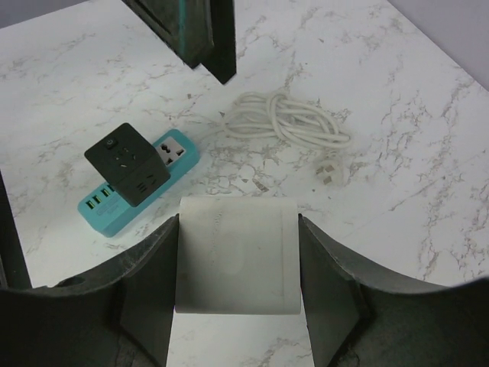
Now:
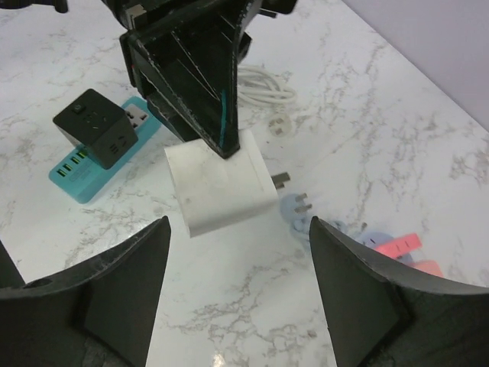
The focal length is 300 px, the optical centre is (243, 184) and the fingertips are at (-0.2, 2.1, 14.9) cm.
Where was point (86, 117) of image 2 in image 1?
[116, 153]
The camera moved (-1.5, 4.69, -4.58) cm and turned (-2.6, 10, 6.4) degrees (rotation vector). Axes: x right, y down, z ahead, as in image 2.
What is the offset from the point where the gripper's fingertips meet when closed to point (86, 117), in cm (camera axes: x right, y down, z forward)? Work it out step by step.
Same point in image 1: (116, 153)
Lens distortion: small
With the camera's turn undone = (116, 153) rotated by (2.6, -10, -6.4) degrees = (44, 154)
Disparity in x = 44 - 86 = -42 px
Pixels from centre = 44 - 243 = -199 px
Depth = (focal length * move right - pixels from centre * move ahead) / disparity = (300 * (-1.5) - (-199) * (-4.58)) / (-42) = (-450 - 911.42) / (-42) = -1361.42 / (-42) = 32.4 cm
Right of the camera ≈ -17.1 cm
Down from the camera ≈ -7.3 cm
Offset = (right, down, depth) - fingertips = (-17.1, -7.3, 32.4) - (-0.2, 2.1, 14.9) = (-16.9, -9.4, 17.5) cm
Between the fingers? no
